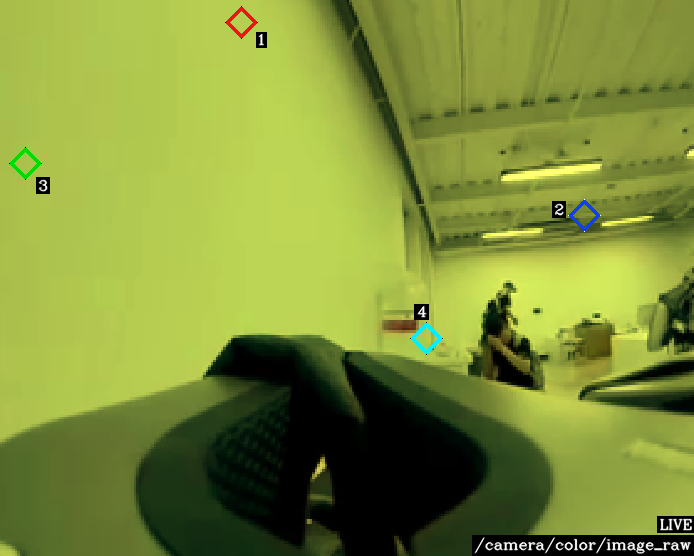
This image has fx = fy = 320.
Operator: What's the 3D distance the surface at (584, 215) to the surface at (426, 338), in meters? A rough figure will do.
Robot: They're about 4.7 m apart.
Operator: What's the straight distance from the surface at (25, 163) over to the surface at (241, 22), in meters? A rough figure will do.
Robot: ~0.6 m
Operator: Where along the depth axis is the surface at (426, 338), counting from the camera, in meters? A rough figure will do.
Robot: Estimated at 1.7 m.
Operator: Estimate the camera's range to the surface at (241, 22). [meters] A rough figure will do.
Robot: Depth: 0.6 m.
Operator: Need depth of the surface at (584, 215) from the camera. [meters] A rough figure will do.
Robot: Around 4.6 m.
